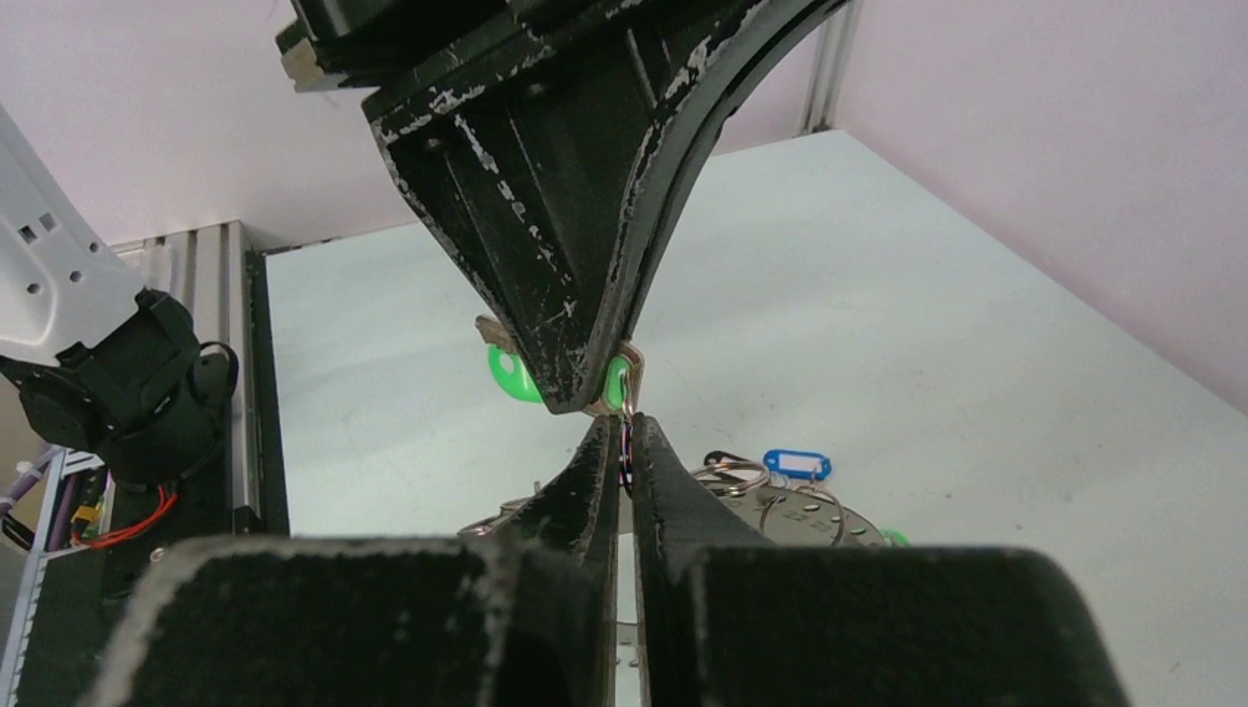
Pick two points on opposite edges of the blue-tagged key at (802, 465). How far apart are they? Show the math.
Actual span ≈ 4.8 cm
Edge pixels: (764, 461), (831, 468)
Apparent span = sqrt((831 - 764)^2 + (468 - 461)^2) = 67 px
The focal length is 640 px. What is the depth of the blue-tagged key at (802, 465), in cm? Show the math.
Distance = focal length * actual span / apparent span = 640 * 4.8 / 67 = 45.9 cm
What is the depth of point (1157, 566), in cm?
41.4
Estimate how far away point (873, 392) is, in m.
0.52
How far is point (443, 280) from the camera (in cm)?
60.4
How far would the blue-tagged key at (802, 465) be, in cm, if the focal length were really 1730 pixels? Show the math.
Distance = focal length * actual span / apparent span = 1730 * 4.8 / 67 = 123.9 cm
